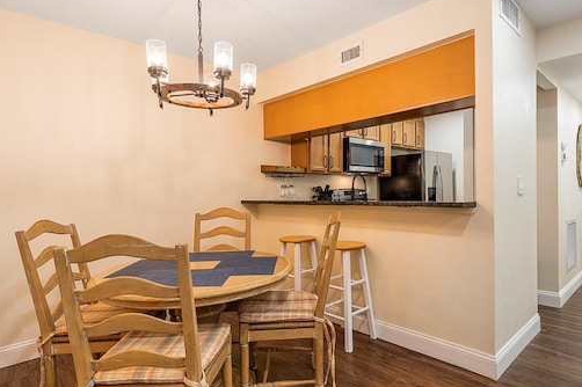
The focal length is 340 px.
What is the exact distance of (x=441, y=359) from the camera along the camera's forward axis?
2.29 meters

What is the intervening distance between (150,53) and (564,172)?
3.94 meters

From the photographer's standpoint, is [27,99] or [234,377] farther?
[27,99]

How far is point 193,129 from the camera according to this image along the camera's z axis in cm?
344

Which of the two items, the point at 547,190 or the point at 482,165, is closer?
the point at 482,165

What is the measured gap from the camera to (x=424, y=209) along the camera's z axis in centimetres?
238

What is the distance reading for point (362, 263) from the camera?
268 centimetres

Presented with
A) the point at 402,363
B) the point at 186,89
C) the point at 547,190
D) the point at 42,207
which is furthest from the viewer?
the point at 547,190

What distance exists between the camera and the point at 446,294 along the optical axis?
2277 mm

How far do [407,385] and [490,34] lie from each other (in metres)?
2.22

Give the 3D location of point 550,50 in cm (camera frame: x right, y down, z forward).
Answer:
(210, -116, 261)

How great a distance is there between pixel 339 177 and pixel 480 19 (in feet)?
10.1

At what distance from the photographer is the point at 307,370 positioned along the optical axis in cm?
226

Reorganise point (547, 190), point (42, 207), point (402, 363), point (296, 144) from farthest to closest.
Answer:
point (296, 144)
point (547, 190)
point (42, 207)
point (402, 363)

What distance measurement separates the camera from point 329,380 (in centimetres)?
209

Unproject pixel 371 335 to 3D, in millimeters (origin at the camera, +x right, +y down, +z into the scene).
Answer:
(645, 1126, 2664)

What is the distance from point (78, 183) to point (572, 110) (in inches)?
198

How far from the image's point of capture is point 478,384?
199 centimetres

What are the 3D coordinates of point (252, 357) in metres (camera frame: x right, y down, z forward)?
(-0.25, 1.09, 2.29)

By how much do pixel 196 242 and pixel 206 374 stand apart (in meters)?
1.48

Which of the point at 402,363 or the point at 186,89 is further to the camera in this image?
the point at 402,363

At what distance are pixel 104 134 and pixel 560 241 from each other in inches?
172

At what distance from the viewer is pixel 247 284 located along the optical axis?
161 cm
